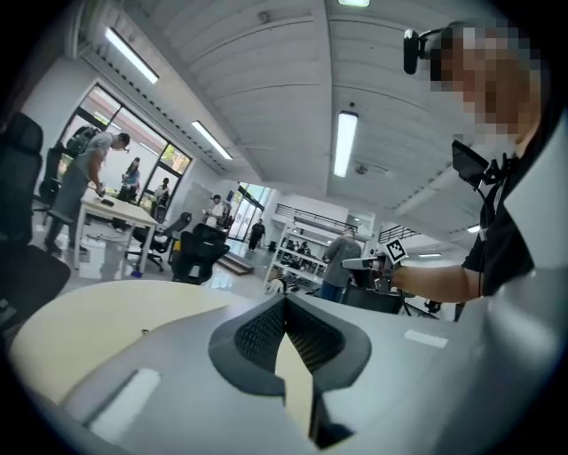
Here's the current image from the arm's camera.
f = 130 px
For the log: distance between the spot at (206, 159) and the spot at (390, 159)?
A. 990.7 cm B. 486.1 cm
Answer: B
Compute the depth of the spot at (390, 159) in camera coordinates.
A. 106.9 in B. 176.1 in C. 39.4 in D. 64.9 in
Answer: D
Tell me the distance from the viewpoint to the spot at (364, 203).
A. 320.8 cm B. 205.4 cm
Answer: A
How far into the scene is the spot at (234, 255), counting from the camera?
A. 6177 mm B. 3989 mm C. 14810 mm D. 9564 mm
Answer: B
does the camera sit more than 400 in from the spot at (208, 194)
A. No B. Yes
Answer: A
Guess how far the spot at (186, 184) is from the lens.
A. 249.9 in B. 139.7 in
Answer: B
